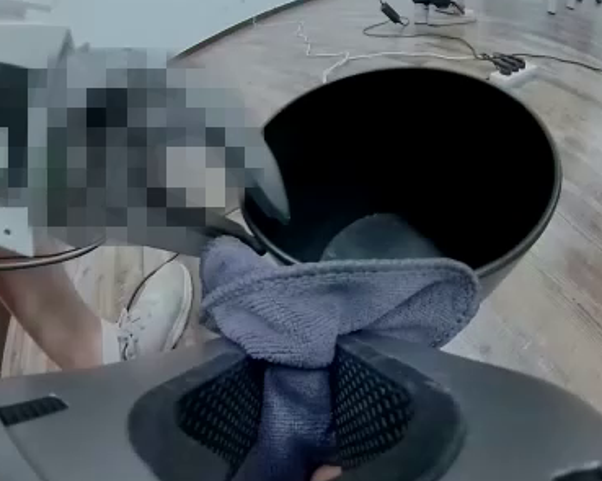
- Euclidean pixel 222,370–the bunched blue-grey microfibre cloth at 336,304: 4.5 centimeters
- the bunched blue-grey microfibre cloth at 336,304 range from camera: 9.0 centimeters
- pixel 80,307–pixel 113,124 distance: 32.1 centimeters
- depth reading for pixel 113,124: 8.9 centimeters
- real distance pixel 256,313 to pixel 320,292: 2.4 centimeters
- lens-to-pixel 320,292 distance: 8.7 centimeters
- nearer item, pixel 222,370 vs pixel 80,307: Pixel 222,370
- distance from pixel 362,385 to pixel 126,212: 13.3 centimeters
